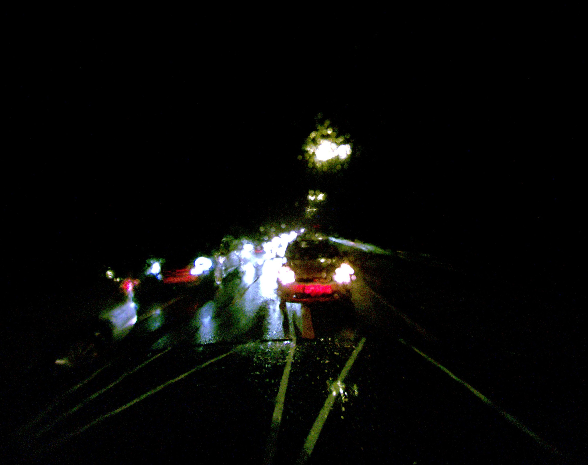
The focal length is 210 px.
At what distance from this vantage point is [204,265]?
5909 mm

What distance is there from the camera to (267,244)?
14.2 metres

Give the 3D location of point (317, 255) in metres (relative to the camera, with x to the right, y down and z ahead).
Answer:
(0.65, 0.60, 6.01)

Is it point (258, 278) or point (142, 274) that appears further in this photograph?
point (258, 278)

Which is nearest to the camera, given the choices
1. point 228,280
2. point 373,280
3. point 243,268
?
point 373,280

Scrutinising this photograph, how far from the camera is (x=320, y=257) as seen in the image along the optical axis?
20.2ft

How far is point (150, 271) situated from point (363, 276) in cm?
675

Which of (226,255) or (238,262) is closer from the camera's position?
(226,255)

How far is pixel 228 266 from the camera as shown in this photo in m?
7.50

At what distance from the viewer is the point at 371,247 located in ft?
33.6

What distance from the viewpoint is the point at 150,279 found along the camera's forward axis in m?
5.43

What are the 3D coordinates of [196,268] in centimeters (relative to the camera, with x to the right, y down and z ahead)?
(-275, 94, 573)

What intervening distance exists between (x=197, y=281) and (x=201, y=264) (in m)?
0.45

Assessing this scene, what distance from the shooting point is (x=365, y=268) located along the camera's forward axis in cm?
860

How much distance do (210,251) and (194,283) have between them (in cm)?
349

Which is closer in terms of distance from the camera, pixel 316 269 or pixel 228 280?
pixel 316 269

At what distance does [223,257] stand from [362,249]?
25.5ft

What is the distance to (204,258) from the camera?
20.4 ft

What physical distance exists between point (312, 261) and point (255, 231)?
56893 mm

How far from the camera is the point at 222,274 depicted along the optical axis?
21.7 feet

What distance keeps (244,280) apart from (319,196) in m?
46.1

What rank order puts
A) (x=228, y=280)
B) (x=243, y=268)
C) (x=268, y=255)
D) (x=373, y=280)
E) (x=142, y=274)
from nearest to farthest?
(x=142, y=274) < (x=373, y=280) < (x=228, y=280) < (x=243, y=268) < (x=268, y=255)

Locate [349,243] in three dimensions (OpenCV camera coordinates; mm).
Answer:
(3884, 648, 14670)
